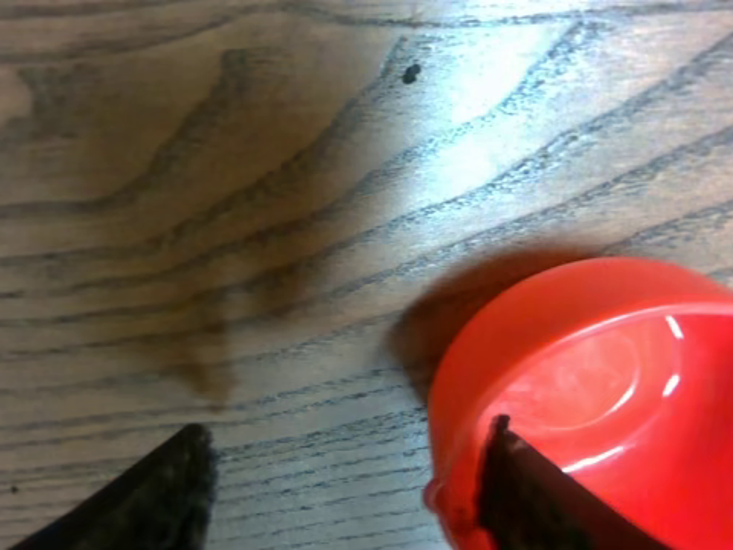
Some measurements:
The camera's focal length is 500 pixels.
- What distance separates the surface at (x=616, y=433) from the camera? Answer in a sentence.
- From where the picture was taken, the surface at (x=616, y=433) is about 105 mm away.
- What distance separates the surface at (x=167, y=167) from the camera? Answer in a sentence.
- From where the picture was taken, the surface at (x=167, y=167) is about 92 mm away.
- What distance separates the surface at (x=255, y=338) from the camera? Answer in a sentence.
- From where the picture was taken, the surface at (x=255, y=338) is about 103 mm away.
- What distance separates the surface at (x=197, y=430) from the camera? Answer in a sentence.
- From where the picture was taken, the surface at (x=197, y=430) is about 89 mm away.
- What distance separates the surface at (x=254, y=321) from the camera? Answer in a sentence.
- From where the picture was taken, the surface at (x=254, y=321) is about 102 mm away.
- What distance separates the surface at (x=616, y=338) from the camera? Answer in a sentence.
- From where the picture was taken, the surface at (x=616, y=338) is about 99 mm away.
- What's the depth of the surface at (x=597, y=517) in this frame? Answer in a sentence.
- The picture puts the surface at (x=597, y=517) at a depth of 62 mm.
